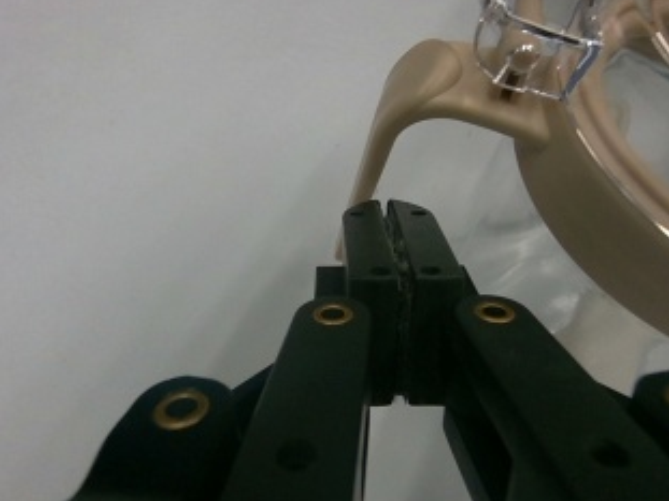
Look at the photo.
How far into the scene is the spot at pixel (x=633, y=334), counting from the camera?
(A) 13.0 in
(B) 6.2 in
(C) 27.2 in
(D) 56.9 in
B
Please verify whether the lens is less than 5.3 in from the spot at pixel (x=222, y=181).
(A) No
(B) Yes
A
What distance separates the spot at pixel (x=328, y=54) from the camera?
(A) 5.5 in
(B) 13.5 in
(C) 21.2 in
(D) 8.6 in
D
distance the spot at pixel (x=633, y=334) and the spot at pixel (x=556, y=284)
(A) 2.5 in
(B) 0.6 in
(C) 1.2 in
C
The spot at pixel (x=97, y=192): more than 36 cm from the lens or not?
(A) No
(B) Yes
A
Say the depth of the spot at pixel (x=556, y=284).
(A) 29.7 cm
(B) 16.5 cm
B
